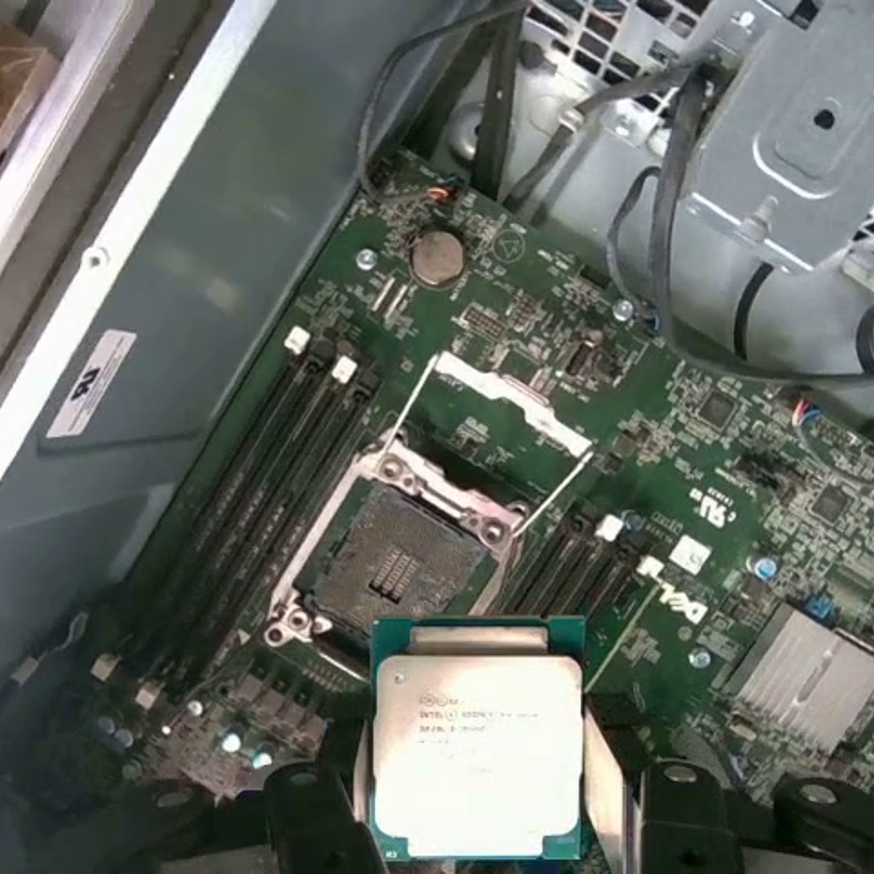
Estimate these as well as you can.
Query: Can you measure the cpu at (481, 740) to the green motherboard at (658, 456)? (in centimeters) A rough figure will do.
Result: 17
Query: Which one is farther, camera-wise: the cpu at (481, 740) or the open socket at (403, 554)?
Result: open socket
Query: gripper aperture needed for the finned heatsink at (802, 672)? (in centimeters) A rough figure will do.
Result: 5
